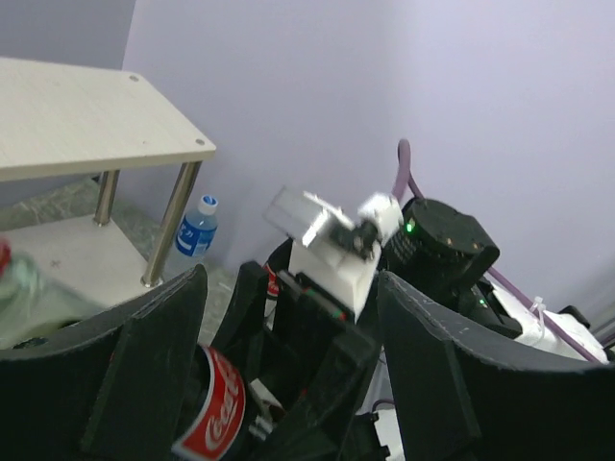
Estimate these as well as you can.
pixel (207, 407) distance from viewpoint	6.3 in
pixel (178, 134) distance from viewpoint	19.0 in
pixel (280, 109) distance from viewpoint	26.9 in
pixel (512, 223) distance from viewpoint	25.2 in
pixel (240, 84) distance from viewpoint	27.0 in
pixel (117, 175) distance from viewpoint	24.9 in
